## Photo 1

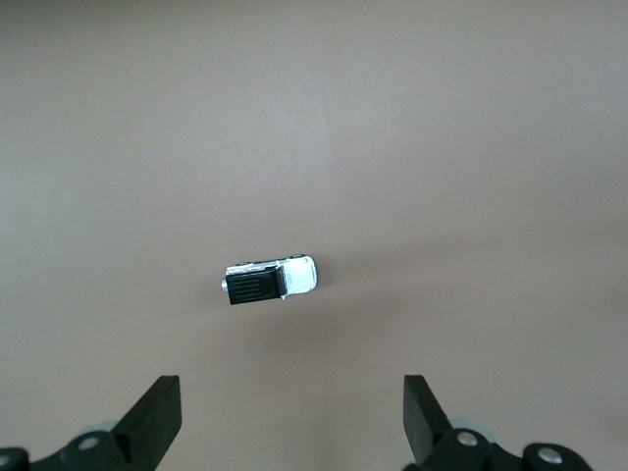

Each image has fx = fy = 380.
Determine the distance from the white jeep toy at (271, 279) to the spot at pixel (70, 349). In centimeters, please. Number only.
34.2
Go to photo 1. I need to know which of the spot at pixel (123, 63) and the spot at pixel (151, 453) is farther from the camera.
spot at pixel (123, 63)
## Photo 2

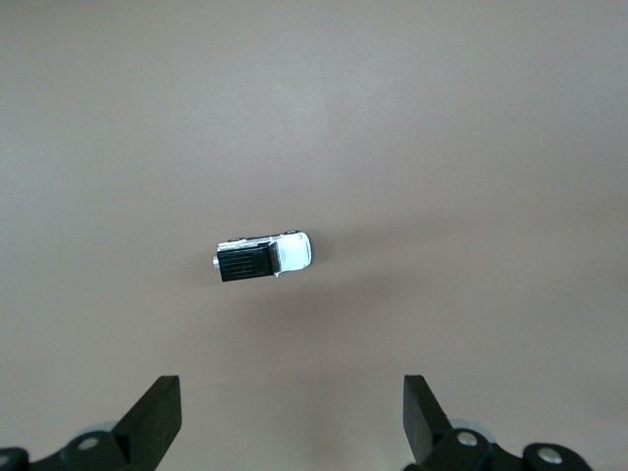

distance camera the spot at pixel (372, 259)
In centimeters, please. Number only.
55.0
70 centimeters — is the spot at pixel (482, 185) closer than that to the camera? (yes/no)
Yes
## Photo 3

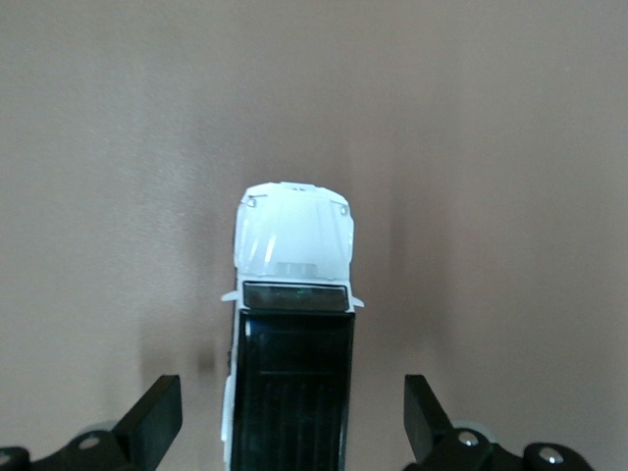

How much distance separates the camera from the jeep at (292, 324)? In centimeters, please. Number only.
14.0
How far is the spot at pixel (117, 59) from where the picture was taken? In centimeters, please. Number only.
17.2
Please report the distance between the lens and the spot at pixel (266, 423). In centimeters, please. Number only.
13.7
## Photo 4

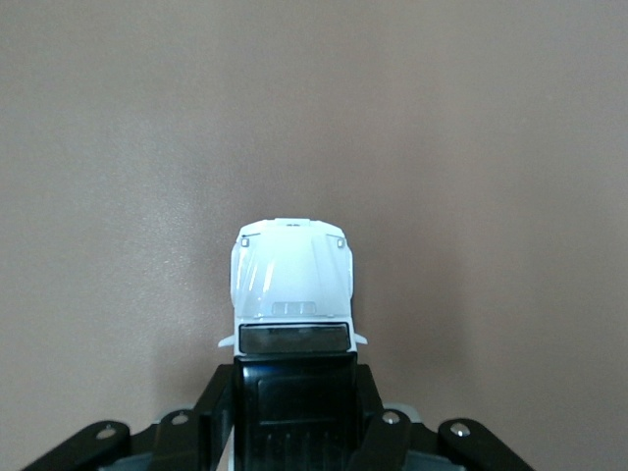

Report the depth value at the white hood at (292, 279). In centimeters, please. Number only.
14.7
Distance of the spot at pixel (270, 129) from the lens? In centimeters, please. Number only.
18.6
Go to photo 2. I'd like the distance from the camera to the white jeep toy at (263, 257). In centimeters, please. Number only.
50.2
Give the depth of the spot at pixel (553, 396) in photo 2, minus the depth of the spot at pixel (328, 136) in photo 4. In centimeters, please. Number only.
40.6
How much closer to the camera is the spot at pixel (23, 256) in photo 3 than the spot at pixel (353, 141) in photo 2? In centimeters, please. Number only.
35.1
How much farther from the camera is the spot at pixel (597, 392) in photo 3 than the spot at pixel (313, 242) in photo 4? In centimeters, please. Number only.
6.0
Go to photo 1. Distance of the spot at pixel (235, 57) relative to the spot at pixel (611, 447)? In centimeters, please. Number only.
82.7
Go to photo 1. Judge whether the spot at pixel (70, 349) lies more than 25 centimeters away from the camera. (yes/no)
Yes
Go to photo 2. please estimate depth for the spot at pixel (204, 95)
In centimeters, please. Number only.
50.3
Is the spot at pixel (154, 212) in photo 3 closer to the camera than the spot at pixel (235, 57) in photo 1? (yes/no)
Yes
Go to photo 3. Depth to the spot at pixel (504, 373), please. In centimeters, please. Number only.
20.3
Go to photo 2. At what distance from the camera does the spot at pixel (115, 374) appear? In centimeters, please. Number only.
58.3
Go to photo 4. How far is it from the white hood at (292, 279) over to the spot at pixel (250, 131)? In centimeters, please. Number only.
8.1
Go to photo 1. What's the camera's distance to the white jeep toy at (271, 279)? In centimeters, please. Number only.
51.9
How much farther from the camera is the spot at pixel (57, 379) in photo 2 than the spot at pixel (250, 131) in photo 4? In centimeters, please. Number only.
39.9
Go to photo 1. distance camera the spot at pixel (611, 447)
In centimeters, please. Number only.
60.2
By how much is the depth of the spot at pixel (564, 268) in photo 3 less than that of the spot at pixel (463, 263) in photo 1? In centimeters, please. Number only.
35.2
